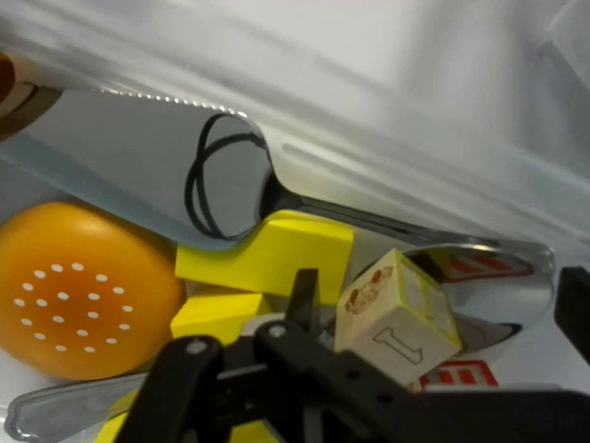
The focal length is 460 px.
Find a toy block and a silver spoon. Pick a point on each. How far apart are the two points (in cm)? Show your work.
Toy block: at (390, 320), depth ≈ 15.2 cm
Silver spoon: at (509, 293), depth ≈ 18.5 cm
Difference in the image plane ≈ 5.0 cm
Depth difference = 18.5 - 15.2 = 3.3 cm
Straight-line distance = sqrt(difference in the image plane^2 + depth difference^2) = sqrt(5.0^2 + 3.3^2) = 6.0 cm
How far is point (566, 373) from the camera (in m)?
0.22
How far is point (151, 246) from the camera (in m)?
0.17
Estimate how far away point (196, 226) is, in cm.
15.9
